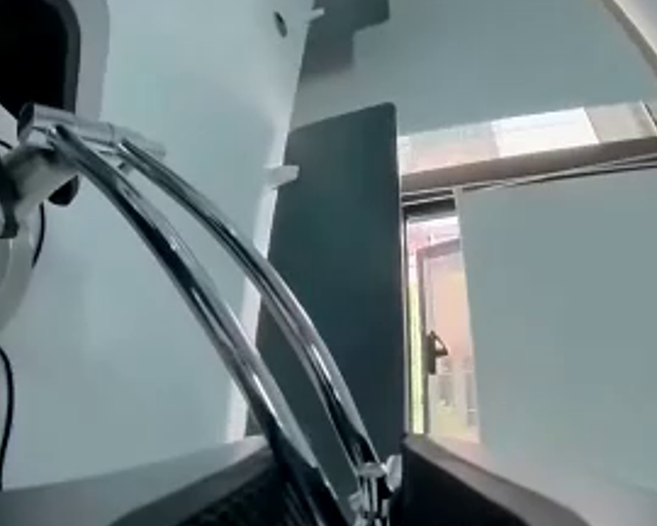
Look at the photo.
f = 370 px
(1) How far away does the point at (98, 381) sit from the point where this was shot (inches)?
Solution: 13.8 in
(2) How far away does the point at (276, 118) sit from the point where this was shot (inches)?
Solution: 30.8 in
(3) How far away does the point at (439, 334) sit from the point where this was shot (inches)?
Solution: 41.8 in
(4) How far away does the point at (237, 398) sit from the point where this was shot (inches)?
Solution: 21.8 in
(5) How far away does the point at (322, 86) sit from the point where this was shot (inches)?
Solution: 44.1 in
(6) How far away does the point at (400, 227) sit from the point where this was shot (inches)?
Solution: 22.2 in
